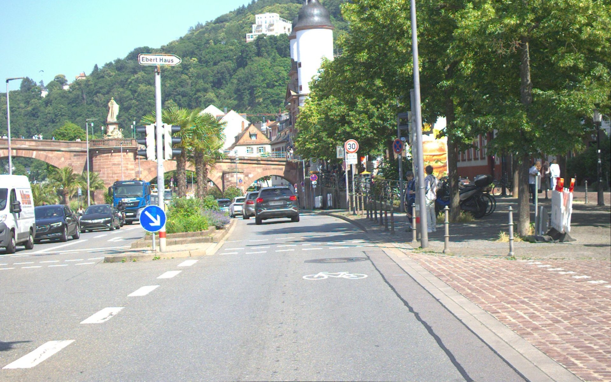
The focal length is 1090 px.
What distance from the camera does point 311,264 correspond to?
66.1 feet

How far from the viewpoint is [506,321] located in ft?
36.0

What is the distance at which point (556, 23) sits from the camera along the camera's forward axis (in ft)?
73.0

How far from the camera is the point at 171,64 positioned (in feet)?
87.4

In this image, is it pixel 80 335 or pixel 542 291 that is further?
pixel 542 291

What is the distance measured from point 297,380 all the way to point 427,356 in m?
1.52

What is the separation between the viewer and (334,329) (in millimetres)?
11063

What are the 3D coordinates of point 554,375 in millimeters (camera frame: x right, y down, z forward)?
(1865, 1385, 8087)

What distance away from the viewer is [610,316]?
10988 millimetres

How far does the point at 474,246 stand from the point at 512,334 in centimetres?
1304

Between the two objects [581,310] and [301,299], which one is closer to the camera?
[581,310]

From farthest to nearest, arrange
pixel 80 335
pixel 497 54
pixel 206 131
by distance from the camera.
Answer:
1. pixel 206 131
2. pixel 497 54
3. pixel 80 335

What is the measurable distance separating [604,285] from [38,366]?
7851mm

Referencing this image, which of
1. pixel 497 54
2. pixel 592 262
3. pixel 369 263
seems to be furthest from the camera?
pixel 497 54

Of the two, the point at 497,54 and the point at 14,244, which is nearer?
the point at 497,54

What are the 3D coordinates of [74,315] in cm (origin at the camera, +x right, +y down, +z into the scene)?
(-273, 152, 1301)

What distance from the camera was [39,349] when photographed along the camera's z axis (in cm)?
1018

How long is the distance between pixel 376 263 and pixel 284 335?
8.97 m

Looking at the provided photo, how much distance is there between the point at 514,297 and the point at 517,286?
1339mm

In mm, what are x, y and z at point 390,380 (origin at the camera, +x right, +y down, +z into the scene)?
(649, 1429, 8096)

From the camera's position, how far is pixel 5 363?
31.1 ft

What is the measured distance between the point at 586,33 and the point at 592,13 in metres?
1.30

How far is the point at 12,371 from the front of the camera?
8.91 metres
